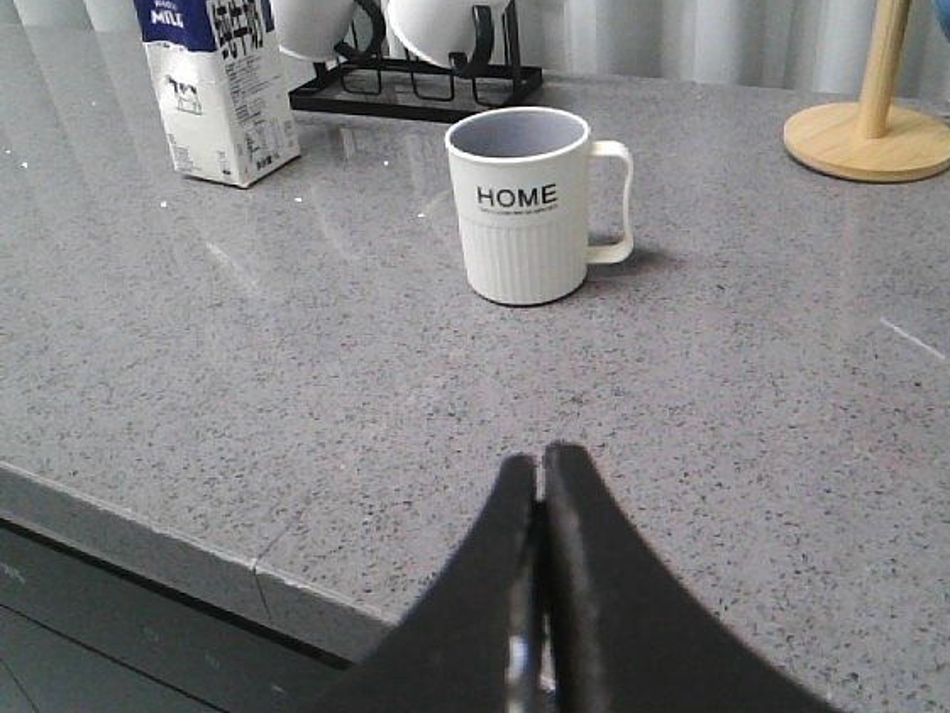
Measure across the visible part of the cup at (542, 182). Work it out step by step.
True span ~ 11.0 cm
Endpoints: (530, 107), (561, 296)
Span in the image = sqrt((561 - 530)**2 + (296 - 107)**2) = 192 px
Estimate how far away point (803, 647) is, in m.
0.283
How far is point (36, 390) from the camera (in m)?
0.452
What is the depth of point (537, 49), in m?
0.835
